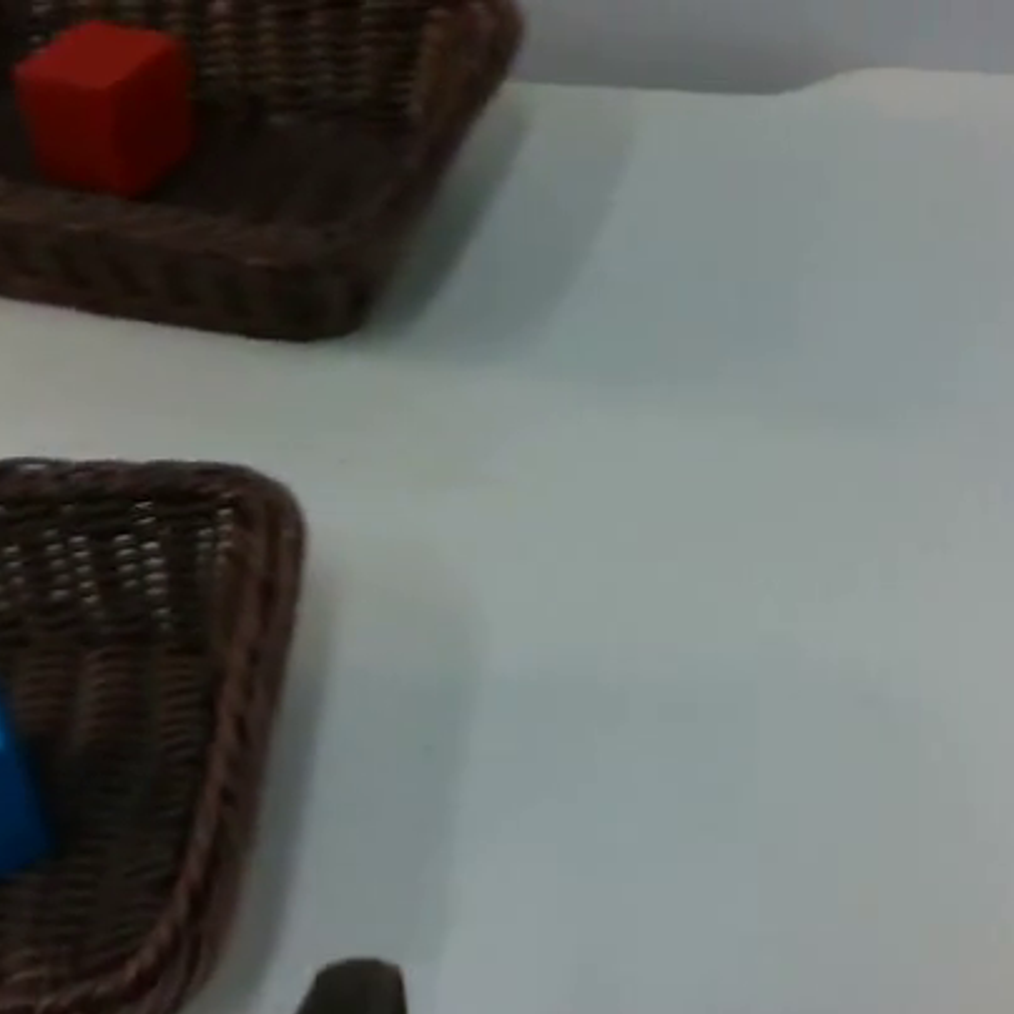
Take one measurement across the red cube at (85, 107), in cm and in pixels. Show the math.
Physical span: about 6.9 cm
Edges: (21, 107), (189, 107)
Span in pixels = 189 - 21 = 168 px
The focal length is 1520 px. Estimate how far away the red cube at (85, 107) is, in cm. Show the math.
Depth = focal length * physical span / span in pixels = 1520 * 6.9 / 168 = 62.4 cm
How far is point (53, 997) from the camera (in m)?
0.369
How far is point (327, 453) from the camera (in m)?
0.574
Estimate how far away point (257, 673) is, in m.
0.425
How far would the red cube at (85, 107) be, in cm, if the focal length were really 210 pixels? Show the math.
Depth = focal length * physical span / span in pixels = 210 * 6.9 / 168 = 8.6 cm
